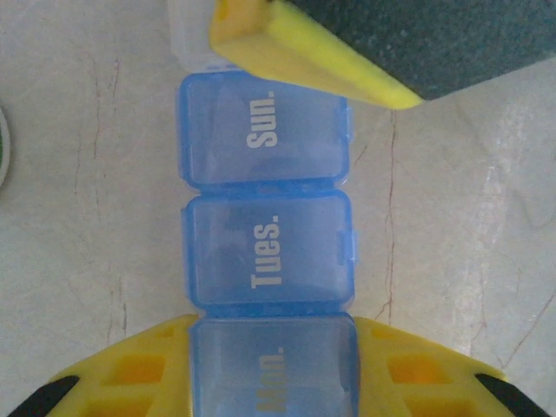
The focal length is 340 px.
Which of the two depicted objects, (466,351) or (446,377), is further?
(466,351)

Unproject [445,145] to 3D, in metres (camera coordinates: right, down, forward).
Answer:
(0.051, -0.019, 0.100)

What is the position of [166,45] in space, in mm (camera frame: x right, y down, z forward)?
(-32, -49, 100)

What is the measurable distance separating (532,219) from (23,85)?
158mm

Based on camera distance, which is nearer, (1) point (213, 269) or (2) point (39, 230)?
(1) point (213, 269)

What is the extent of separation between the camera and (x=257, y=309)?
3.11 inches

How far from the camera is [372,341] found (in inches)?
2.94

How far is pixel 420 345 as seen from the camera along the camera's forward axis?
0.073 metres

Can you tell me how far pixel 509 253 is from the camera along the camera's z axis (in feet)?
0.331

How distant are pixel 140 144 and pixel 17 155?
3.8 cm

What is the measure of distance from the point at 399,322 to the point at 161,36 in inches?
4.38

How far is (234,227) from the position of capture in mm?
80

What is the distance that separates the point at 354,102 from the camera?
0.329ft

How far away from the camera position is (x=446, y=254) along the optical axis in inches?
3.99

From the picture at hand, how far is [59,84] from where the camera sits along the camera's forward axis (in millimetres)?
101

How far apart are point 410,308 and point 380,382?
4.6 centimetres

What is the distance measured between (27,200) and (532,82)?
15.5cm

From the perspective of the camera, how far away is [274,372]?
0.251 feet

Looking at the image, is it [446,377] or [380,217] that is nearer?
[446,377]

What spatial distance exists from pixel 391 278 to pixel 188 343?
6.1cm

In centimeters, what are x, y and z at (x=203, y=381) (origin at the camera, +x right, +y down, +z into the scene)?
(-1.6, 3.9, 7.6)
